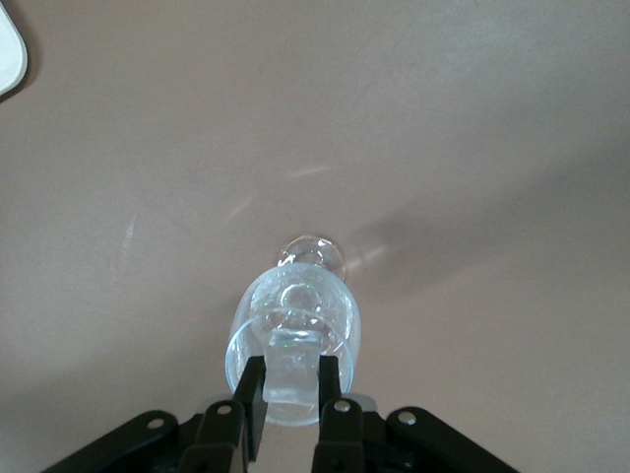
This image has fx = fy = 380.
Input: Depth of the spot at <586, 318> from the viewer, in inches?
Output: 14.7 in.
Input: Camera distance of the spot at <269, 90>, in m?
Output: 0.353 m.
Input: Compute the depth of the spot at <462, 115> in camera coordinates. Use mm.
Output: 348 mm.
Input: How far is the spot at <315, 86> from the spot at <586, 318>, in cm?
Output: 34.8 cm.
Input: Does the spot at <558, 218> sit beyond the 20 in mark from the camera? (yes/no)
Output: No.
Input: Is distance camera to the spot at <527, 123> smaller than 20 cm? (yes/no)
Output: No.
